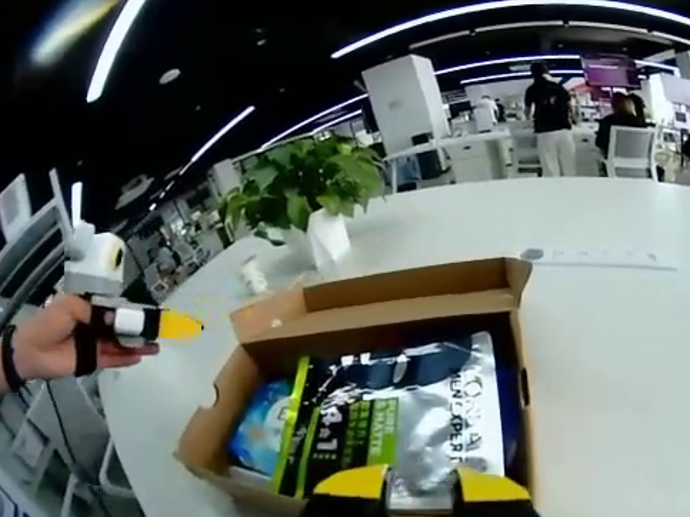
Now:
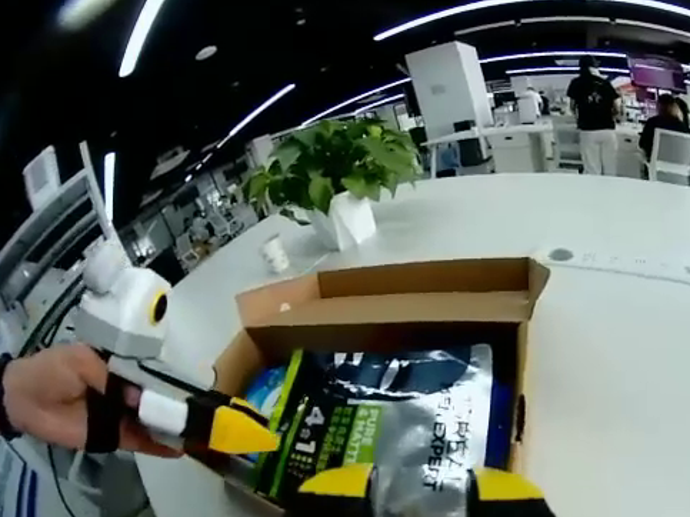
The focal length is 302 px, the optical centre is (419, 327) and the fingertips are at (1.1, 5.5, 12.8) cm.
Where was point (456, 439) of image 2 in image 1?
[472, 415]
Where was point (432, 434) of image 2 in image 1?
[449, 414]
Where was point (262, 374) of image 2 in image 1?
[261, 390]
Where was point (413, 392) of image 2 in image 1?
[425, 380]
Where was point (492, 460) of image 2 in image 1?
[509, 429]
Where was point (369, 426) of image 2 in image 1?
[389, 415]
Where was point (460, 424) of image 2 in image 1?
[473, 402]
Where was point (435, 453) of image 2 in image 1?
[455, 430]
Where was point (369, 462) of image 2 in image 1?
[384, 461]
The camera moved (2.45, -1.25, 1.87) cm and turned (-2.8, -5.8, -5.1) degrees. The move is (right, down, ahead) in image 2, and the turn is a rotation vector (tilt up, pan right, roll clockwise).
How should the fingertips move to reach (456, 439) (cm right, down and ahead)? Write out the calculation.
In image 1: (472, 415)
Lens distortion: small
With the camera's turn undone = (472, 415) rotated by (2.8, 5.8, 5.1) degrees = (496, 407)
Parallax in x = 496 - 456 = 40 px
Pixels from centre = 496 - 419 = 77 px
Depth = (focal length * move right - pixels from centre * move ahead) / parallax = (302 * 2.45 - 77 * 1.87) / 40 = (739.9 - 143.99) / 40 = 595.91 / 40 = 14.9 cm
Right of the camera ~ 1.9 cm
Down from the camera ~ 5.8 cm
From the fingertips = (right, down, depth) - fingertips = (1.9, 5.8, 14.9) - (1.1, 5.5, 12.8) = (0.8, 0.3, 2.1) cm
If I closed now, would that point be between the fingertips? no
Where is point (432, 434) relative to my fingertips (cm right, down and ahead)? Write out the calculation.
In image 1: (449, 414)
Lens distortion: small
With the camera's turn undone = (449, 414) rotated by (2.8, 5.8, 5.1) degrees = (472, 403)
Parallax in x = 472 - 432 = 40 px
Pixels from centre = 472 - 419 = 53 px
Depth = (focal length * move right - pixels from centre * move ahead) / parallax = (302 * 2.45 - 53 * 1.87) / 40 = (739.9 - 99.11) / 40 = 640.79 / 40 = 16.0 cm
Right of the camera ~ 0.7 cm
Down from the camera ~ 6.0 cm
From the fingertips = (right, down, depth) - fingertips = (0.7, 6.0, 16.0) - (1.1, 5.5, 12.8) = (-0.4, 0.5, 3.2) cm
If I closed now, would that point be between the fingertips? no
